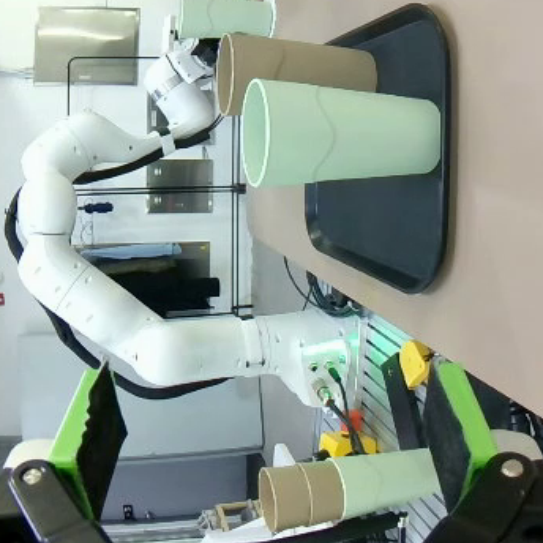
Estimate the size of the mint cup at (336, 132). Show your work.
True size ≈ 17.1 cm
Opposite edges: (242, 132), (441, 132)
Apparent size = 441 − 242 = 199 px
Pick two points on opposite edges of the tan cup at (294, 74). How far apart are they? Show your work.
True size ≈ 17.0 cm
Opposite edges: (217, 74), (376, 74)
Apparent size = 376 − 217 = 159 px
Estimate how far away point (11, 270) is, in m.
4.07
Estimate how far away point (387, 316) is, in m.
0.58
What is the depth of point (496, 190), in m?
0.40
